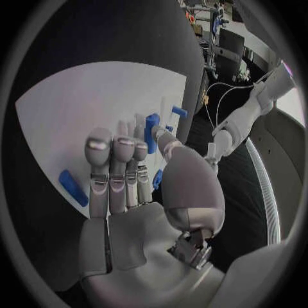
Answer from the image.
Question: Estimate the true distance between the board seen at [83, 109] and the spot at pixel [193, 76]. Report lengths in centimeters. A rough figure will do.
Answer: 42 centimeters

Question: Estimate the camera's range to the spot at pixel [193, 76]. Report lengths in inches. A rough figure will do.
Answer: 12 inches

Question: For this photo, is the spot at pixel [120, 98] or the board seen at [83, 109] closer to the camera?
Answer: The board seen at [83, 109]

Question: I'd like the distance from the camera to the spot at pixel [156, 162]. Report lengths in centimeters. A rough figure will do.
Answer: 29 centimeters

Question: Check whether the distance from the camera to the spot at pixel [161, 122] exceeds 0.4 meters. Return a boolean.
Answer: False

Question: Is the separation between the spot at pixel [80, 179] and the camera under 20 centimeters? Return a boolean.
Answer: True

